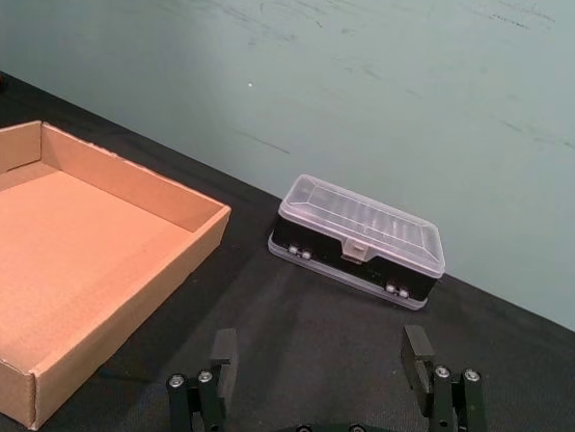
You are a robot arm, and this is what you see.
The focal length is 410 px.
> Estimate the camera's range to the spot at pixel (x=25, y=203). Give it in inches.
12.9 inches.
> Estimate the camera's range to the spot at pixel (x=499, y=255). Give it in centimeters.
67.3 centimeters.
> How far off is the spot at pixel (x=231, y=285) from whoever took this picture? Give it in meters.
0.327 meters.
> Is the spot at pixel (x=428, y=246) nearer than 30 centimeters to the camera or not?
Nope.
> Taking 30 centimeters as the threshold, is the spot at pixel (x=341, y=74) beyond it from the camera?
Yep.
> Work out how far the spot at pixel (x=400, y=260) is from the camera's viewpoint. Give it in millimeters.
354 millimeters.
